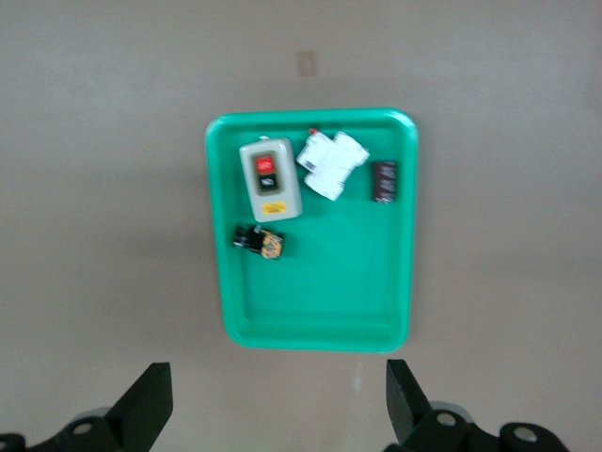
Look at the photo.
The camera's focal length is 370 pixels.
For a product photo, which of the green tray @ [320, 302] or the white breaker would need the bigger light tent?
Answer:
The green tray.
If told to leave out the narrower object, which of the green tray @ [320, 302] or the white breaker would you keep?
Answer:
The green tray.
